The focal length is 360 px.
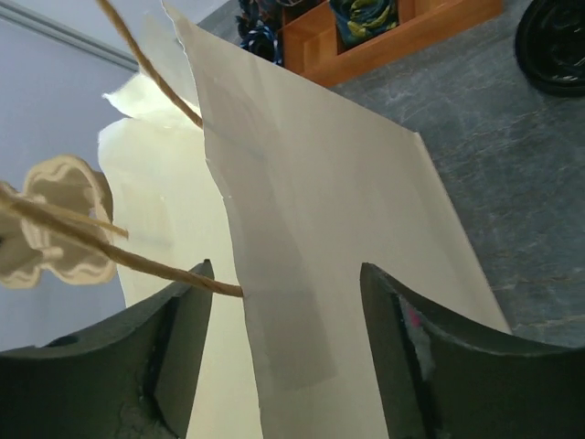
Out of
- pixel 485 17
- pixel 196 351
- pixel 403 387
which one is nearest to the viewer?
pixel 403 387

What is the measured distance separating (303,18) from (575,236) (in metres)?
0.410

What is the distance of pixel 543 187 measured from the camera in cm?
32.7

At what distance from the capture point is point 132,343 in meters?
0.074

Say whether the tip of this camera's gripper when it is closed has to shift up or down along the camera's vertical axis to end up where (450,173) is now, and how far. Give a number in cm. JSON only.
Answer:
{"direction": "up", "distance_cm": 7.1}

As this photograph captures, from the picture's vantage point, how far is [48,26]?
0.760 metres

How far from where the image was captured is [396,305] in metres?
0.100

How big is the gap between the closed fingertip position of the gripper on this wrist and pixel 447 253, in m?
0.226

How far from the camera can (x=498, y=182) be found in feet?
1.152

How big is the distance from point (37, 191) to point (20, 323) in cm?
57.5

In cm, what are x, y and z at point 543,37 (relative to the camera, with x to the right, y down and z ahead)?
(21.2, -15.4, 29.7)

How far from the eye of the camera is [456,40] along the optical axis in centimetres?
39.1

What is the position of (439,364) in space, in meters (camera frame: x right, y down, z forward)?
(0.030, 0.029, 0.072)

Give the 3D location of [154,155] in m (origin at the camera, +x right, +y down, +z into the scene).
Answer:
(-0.089, -0.042, 0.232)

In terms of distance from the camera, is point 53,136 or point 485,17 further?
point 53,136

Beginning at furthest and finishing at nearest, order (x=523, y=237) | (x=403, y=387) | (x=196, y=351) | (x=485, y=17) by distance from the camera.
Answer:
(x=485, y=17) > (x=523, y=237) > (x=196, y=351) > (x=403, y=387)

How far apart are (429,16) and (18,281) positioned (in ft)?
1.602

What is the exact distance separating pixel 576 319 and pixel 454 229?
0.405 feet

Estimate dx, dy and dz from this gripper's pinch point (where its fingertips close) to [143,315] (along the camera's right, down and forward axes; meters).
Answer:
(-0.036, 0.003, -0.059)

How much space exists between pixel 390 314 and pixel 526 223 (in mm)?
300

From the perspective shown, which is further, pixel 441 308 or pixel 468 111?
pixel 468 111

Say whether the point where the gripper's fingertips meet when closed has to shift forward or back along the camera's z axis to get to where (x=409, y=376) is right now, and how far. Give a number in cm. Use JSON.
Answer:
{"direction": "back", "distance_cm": 6.1}

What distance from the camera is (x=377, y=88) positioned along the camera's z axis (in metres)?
0.451

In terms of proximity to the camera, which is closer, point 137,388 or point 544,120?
point 137,388

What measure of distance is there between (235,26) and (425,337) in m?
0.710

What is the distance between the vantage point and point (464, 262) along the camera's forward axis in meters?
0.341

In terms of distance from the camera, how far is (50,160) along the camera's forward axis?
274 mm
